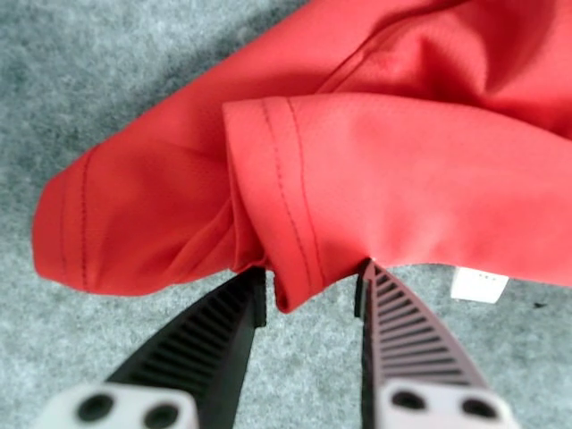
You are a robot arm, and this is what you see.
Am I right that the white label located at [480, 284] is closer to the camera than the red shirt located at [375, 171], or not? no
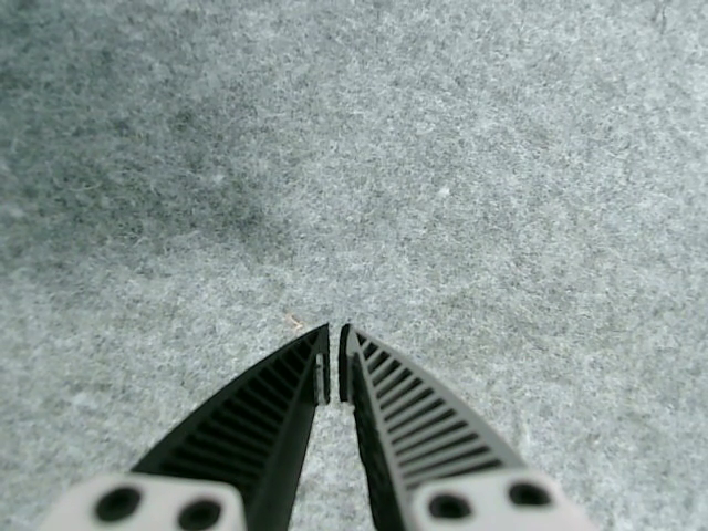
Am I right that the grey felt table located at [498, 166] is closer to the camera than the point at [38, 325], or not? no
